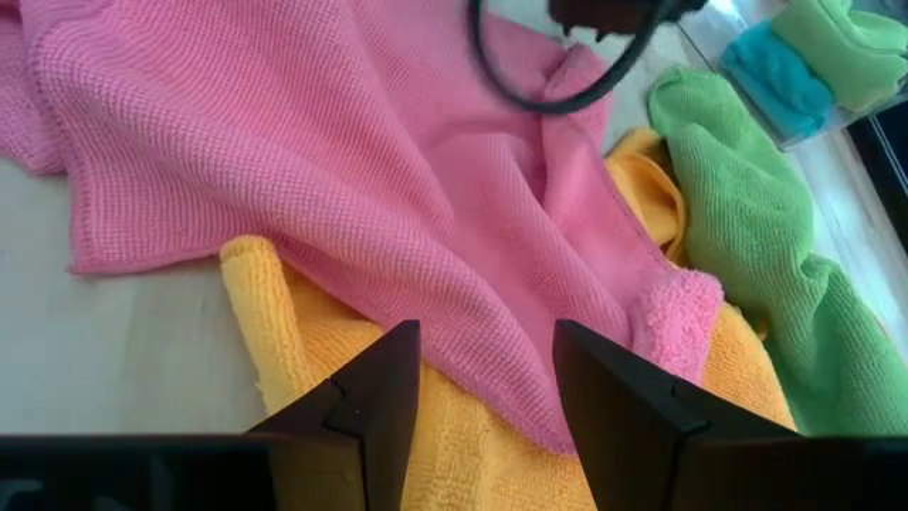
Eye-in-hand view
Where is the cloth at (768, 68) left-right relative to the gripper fingers, and how far?
=> right: 10.0 inches
Using the camera on the wrist, should the hand be nudged up or down to point right at the pink towel at (294, 121)?
=> up
How big is the sideways gap from the hand to the green towel at (840, 368), and which way?
=> right: 6.8 inches
How much up-down offset separates the green towel at (840, 368) from the TCP's approach line in the tool frame?
=> down: 2.7 inches
Project the fingertip-to-cloth at (768, 68) vector onto the approach axis: how long is it?
=> 12.5 inches
